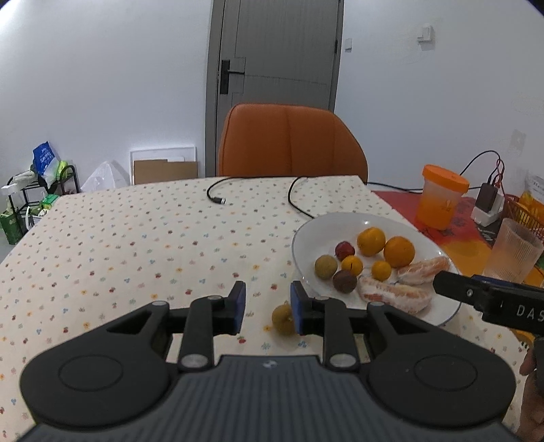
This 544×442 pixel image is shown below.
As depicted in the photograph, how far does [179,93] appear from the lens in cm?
138.1

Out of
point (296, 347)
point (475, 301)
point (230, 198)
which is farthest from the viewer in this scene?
point (230, 198)

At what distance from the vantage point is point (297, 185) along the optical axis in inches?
20.49

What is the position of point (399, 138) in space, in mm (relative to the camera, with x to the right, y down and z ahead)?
(625, -431, 1062)

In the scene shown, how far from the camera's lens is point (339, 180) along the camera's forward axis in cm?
56.5

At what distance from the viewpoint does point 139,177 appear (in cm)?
150.8

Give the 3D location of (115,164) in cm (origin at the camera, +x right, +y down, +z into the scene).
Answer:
(-107.1, -43.8, 148.5)

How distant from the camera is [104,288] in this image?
233mm

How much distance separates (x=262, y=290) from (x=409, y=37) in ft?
4.238

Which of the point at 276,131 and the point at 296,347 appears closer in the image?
the point at 296,347

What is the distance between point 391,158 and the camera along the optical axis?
3.755ft

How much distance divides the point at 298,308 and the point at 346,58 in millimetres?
1775

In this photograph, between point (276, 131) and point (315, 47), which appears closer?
point (276, 131)

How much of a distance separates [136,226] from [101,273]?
10.9cm

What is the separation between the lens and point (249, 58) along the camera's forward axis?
135.3 centimetres

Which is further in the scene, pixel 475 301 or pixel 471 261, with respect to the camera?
pixel 471 261

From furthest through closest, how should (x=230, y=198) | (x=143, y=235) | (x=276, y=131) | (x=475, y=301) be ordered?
(x=276, y=131)
(x=230, y=198)
(x=143, y=235)
(x=475, y=301)

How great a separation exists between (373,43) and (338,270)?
1.443 m

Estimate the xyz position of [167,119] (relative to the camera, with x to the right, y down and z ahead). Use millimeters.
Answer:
(-666, -702, 1450)

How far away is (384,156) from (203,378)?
1.367 m

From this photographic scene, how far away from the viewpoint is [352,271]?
264mm

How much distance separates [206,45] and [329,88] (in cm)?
88.9

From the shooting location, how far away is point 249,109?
624 millimetres
